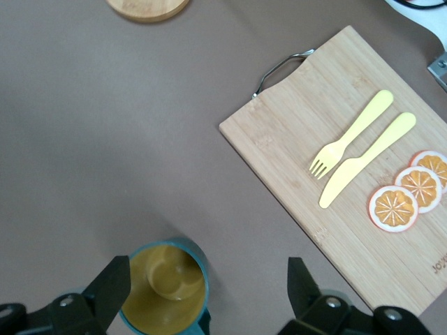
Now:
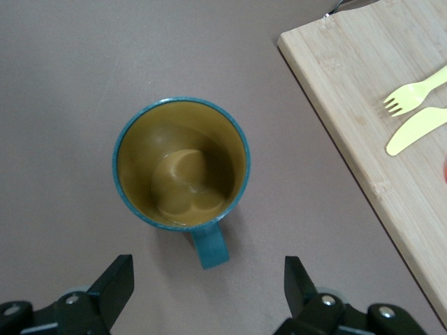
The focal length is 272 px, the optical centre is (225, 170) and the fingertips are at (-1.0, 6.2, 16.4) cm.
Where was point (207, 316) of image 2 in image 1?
out of view
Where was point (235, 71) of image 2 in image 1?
[190, 163]
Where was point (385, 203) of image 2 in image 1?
[325, 247]
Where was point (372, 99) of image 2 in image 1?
[302, 163]
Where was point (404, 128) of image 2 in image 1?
[331, 181]
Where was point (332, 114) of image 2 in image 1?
[273, 185]
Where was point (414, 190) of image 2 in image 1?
[346, 231]
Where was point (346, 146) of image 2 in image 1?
[288, 209]
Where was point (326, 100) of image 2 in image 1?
[266, 174]
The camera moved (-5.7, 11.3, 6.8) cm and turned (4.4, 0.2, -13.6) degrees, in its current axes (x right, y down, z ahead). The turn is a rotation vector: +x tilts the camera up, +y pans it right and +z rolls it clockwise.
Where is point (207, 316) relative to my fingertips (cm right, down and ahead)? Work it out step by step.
Match in image 1: out of view, so can't triangulate
Depth by eye ≈ 22.9 cm
Right of the camera = (x − centre x) × depth ÷ focal length = (207 − 225) × 22.9 ÷ 272 = -1.5 cm
Down from the camera = (y − centre y) × depth ÷ focal length = (316 − 170) × 22.9 ÷ 272 = 12.3 cm
Offset = (right, down, depth) − fingertips = (-1.5, 12.3, 22.9) − (-1.0, 6.2, 16.4) = (-0.5, 6.1, 6.5) cm
Between the fingers? no
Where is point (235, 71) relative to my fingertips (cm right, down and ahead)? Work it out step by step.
Match in image 1: (190, 163)
Lens distortion: small
Without the rotation = (190, 163) rotated by (-4.4, -0.2, 13.6) degrees = (189, 176)
Parallax in y = 176 − 71 = 105 px
Pixels from centre = 176 − 170 = 6 px
Depth = (focal length × move down − pixels from centre × move ahead) ÷ parallax = (272 × 11.3 − 6 × 6.8) ÷ 105 = (3073.6 − 40.8) ÷ 105 = 3032.8 ÷ 105 = 28.9 cm
Right of the camera = (x − centre x) × depth ÷ focal length = (235 − 225) × 28.9 ÷ 272 = 1.1 cm
Down from the camera = (y − centre y) × depth ÷ focal length = (71 − 170) × 28.9 ÷ 272 = -10.5 cm
Offset = (right, down, depth) − fingertips = (1.1, -10.5, 28.9) − (-1.0, 6.2, 16.4) = (2.1, -16.7, 12.5) cm
Between the fingers? no
